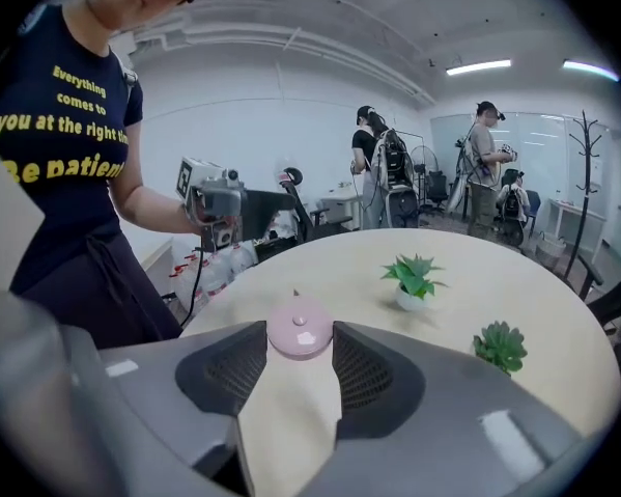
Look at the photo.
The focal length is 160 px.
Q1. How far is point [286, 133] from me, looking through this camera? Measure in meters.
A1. around 1.70 metres

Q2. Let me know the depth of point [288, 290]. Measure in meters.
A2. around 0.38 metres

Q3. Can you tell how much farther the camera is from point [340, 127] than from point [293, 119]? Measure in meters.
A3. around 0.30 metres

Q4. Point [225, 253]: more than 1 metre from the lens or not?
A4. yes

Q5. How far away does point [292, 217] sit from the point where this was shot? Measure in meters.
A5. around 1.70 metres

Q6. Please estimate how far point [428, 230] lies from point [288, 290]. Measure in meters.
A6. around 0.62 metres

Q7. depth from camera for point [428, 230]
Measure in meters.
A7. around 0.58 metres

